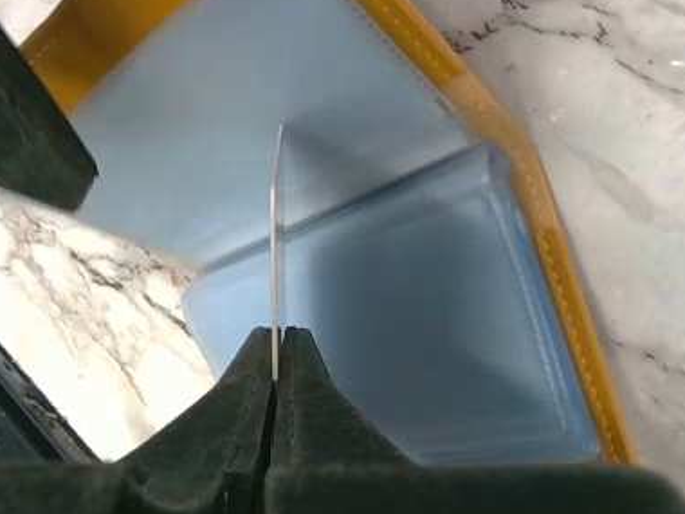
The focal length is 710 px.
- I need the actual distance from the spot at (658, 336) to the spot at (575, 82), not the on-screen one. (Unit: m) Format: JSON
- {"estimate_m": 0.054}
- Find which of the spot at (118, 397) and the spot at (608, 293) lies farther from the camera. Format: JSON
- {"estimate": "spot at (118, 397)"}
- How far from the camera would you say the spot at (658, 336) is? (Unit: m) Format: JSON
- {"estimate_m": 0.144}
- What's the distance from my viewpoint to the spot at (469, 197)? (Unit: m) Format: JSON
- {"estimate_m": 0.143}
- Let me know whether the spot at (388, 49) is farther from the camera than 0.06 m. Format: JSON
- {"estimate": true}
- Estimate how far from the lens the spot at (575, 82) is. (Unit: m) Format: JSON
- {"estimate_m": 0.145}
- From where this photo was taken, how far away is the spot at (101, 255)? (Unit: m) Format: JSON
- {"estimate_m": 0.244}
